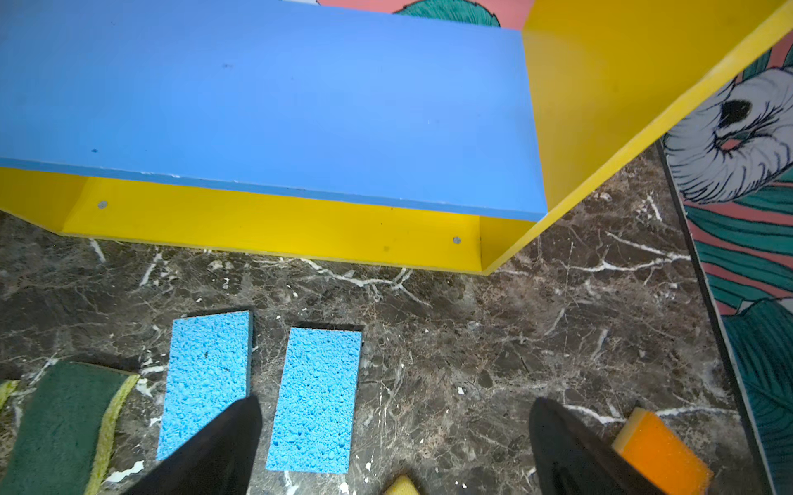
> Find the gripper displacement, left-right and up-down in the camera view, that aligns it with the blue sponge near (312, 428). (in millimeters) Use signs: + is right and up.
(-76, -172)
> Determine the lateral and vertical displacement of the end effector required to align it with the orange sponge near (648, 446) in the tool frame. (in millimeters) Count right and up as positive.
(257, -195)
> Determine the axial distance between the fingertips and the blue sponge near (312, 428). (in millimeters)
108
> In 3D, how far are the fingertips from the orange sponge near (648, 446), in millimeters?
339
